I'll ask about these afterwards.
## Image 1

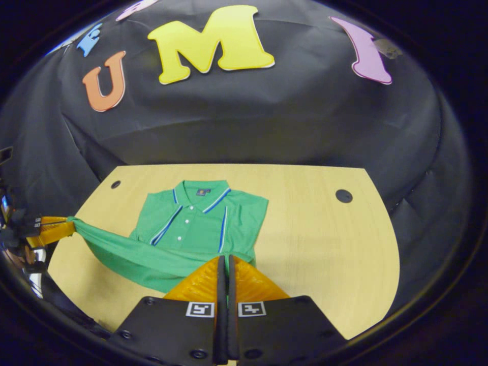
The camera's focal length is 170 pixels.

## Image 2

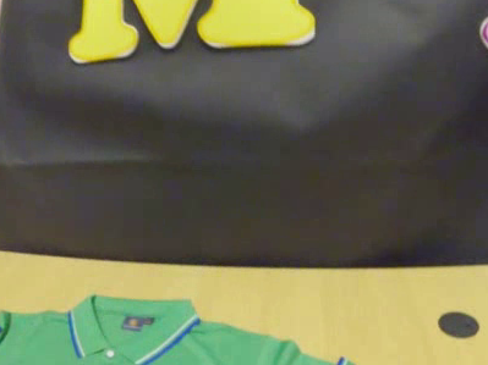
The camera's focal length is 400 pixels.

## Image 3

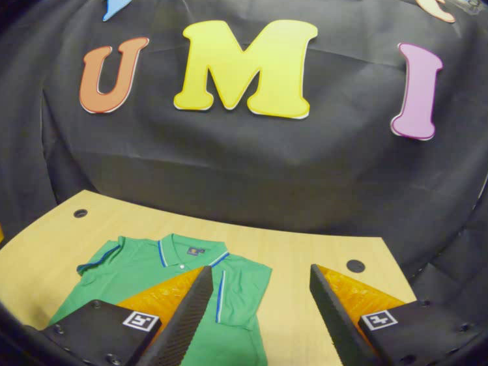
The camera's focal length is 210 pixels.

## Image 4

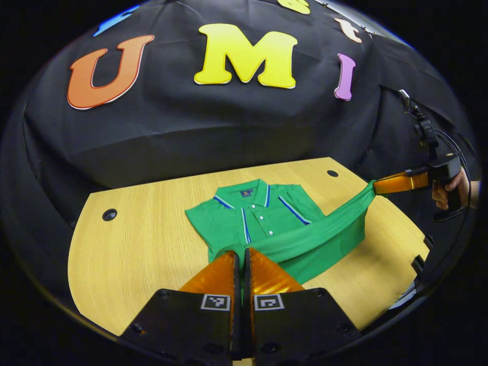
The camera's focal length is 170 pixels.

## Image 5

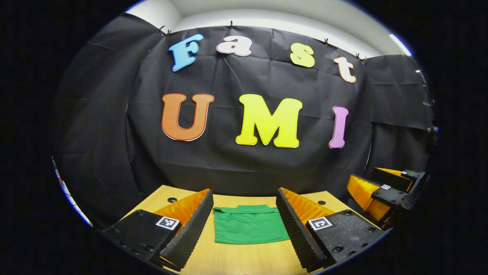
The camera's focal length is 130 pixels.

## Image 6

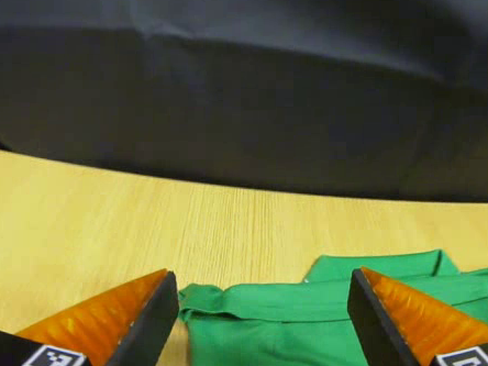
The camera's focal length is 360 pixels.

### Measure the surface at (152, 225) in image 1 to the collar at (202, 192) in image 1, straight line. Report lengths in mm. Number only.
183

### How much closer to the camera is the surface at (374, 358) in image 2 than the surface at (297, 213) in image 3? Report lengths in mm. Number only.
205

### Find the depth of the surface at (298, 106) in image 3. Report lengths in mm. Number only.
453

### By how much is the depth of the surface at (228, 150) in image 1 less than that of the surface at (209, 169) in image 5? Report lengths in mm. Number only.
103

